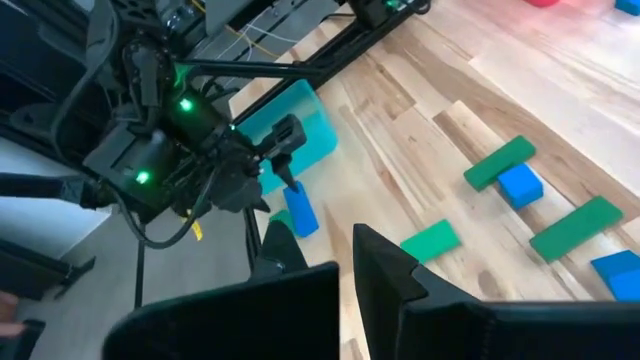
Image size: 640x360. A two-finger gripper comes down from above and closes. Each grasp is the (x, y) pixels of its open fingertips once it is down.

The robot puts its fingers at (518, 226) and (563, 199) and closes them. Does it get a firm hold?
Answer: No

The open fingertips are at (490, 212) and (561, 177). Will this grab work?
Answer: Yes

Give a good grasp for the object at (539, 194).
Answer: [[496, 203], [545, 176]]

